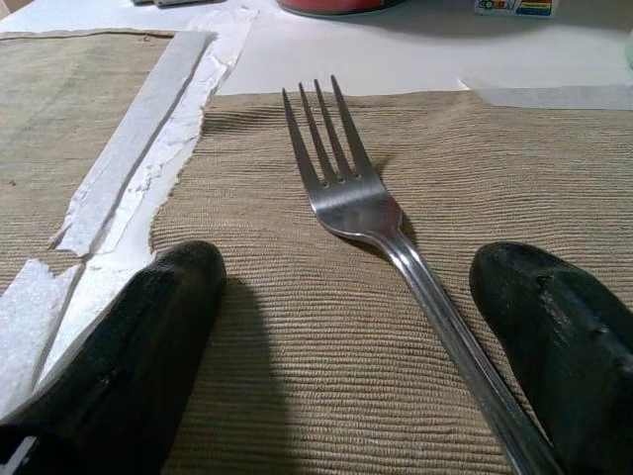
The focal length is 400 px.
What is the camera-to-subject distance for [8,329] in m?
0.11

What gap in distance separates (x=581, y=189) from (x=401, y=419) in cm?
9.8

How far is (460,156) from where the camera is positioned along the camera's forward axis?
14.5cm

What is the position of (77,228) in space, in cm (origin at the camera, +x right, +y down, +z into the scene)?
(-8.3, -0.2, 13.6)

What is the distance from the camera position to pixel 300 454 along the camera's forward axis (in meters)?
0.08

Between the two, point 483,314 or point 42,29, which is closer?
point 483,314

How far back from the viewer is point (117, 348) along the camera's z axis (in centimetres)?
6.1

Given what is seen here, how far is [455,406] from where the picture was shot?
85mm

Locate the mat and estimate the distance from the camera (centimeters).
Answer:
(554, 168), 13.7 centimeters

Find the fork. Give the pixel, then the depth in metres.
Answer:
(346, 189), 0.135 metres

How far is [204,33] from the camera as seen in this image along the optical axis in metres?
0.26

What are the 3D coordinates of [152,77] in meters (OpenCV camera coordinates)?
(-0.090, -0.085, 0.216)

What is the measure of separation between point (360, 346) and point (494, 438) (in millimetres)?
33

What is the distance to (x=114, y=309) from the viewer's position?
0.07 m

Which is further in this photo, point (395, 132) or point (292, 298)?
point (395, 132)

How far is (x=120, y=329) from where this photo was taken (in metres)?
0.06

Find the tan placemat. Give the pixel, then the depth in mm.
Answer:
(326, 337), 98 mm

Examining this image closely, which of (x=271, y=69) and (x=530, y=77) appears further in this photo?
(x=271, y=69)

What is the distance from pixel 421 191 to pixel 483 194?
0.02 m

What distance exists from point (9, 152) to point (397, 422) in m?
0.19
